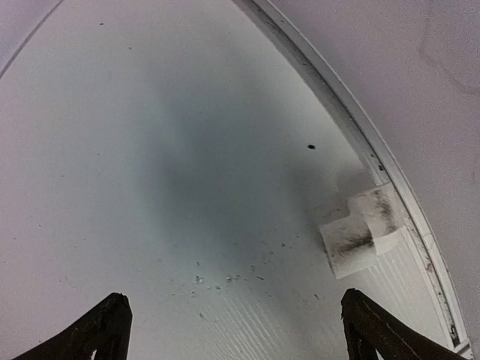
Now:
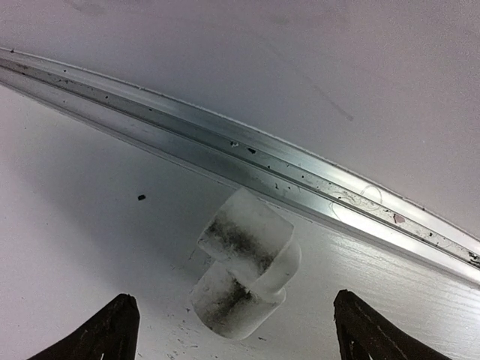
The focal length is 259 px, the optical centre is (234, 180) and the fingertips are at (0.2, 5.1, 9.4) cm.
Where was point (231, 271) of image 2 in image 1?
[368, 224]
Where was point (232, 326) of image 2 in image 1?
[346, 261]
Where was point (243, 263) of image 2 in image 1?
[378, 223]
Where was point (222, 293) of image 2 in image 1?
[356, 235]
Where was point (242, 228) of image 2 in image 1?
[390, 202]
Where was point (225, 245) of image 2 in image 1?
[376, 206]
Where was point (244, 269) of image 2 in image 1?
[376, 227]
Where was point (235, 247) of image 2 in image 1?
[382, 210]
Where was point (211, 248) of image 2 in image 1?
[366, 203]
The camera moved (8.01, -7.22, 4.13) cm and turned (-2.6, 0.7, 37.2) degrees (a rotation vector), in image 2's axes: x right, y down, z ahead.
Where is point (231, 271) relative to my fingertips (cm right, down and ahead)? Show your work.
Same point in image 1: (368, 224)
Lens distortion: large, but it mostly cancels out here
Corrected for the turn = (368, 224) rotated by (2.6, -0.7, -37.2) degrees = (360, 124)
Parallax in y = 124 - 271 = -147 px
Pixels from centre = 124 - 180 = -56 px
Depth = (focal length * move down - pixels from centre * move ahead) / parallax = (259 * (-7.22) - (-56) * 4.13) / (-147) = (-1869.98 - (-231.28)) / (-147) = -1638.7 / (-147) = 11.1 cm
Right of the camera ~ -0.1 cm
Down from the camera ~ 4.1 cm
Offset = (right, down, depth) - fingertips = (-0.1, 4.1, 11.1) - (0.2, 5.1, 9.4) = (-0.3, -1.0, 1.7) cm
Is that point where the fingertips would close? no
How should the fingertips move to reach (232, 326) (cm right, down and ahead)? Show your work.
Same point in image 1: (346, 261)
Lens distortion: too large to triangulate
Estimated depth ~ 10.3 cm
Right of the camera ~ -0.1 cm
Down from the camera ~ 6.5 cm
Offset = (right, down, depth) - fingertips = (-0.1, 6.5, 10.3) - (0.2, 5.1, 9.4) = (-0.3, 1.4, 0.9) cm
Is that point where the fingertips would close? maybe
